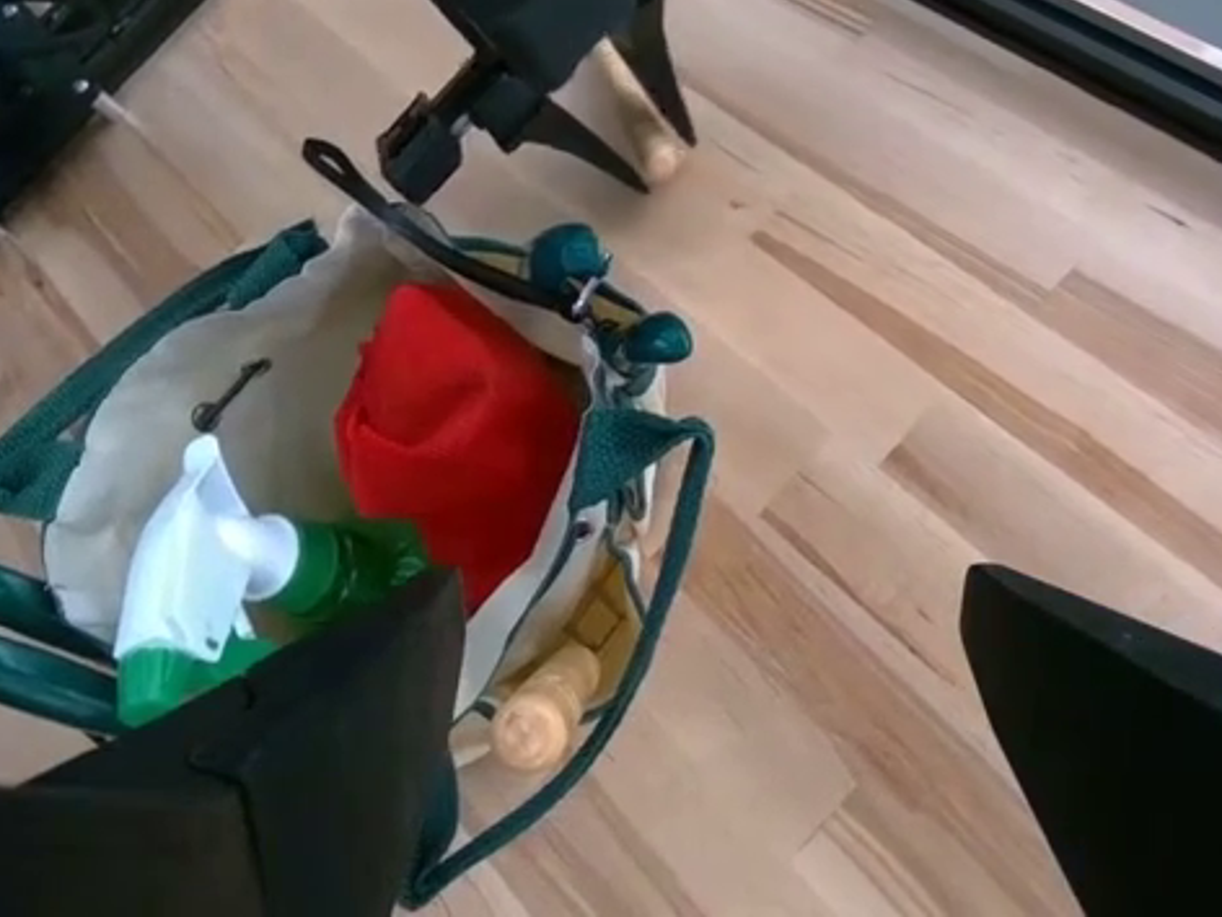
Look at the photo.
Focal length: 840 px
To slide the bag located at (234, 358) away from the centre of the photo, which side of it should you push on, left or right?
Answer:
right
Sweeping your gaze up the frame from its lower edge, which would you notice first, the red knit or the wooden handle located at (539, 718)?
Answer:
the wooden handle
